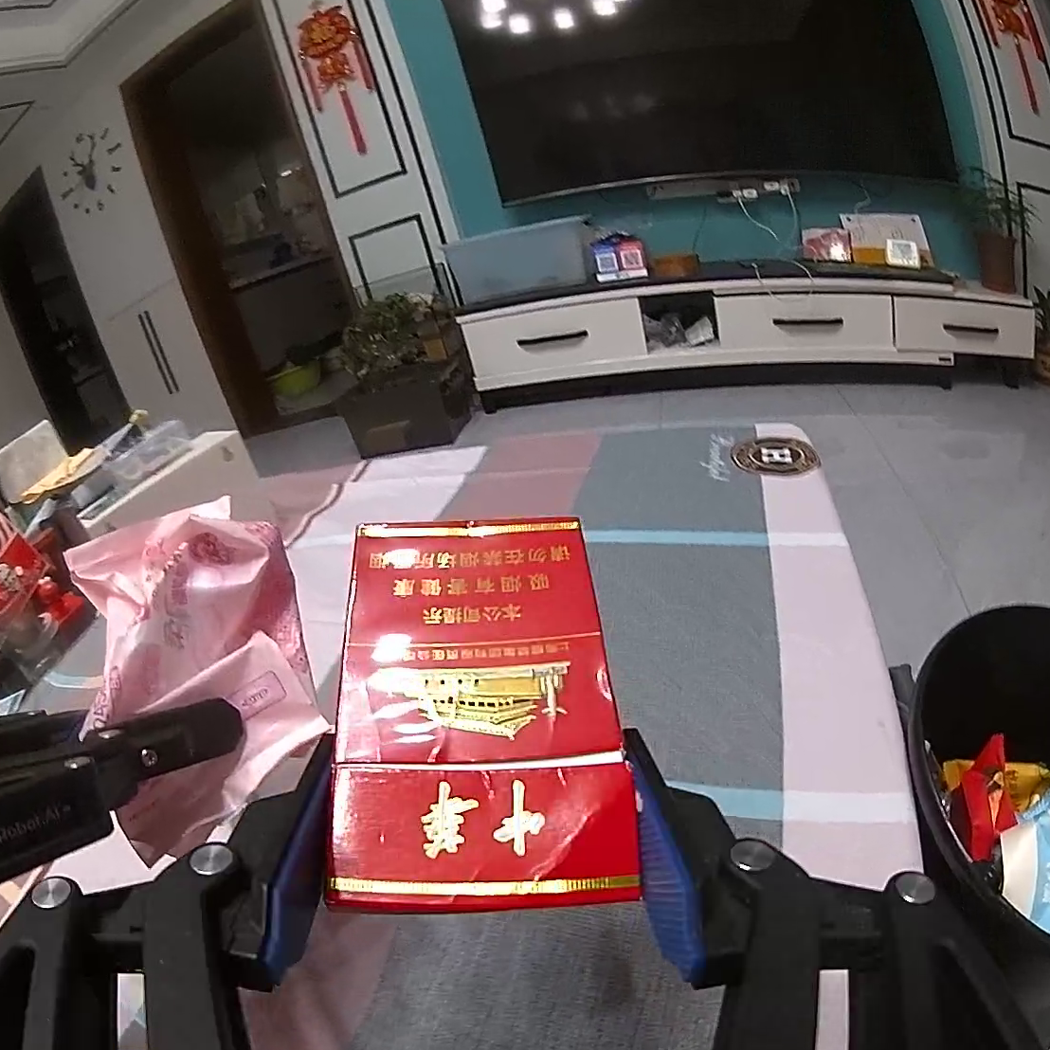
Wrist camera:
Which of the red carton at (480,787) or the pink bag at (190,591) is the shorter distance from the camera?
The red carton
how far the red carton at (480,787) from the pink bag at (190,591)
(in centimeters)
13.3cm
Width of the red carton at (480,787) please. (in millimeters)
55mm
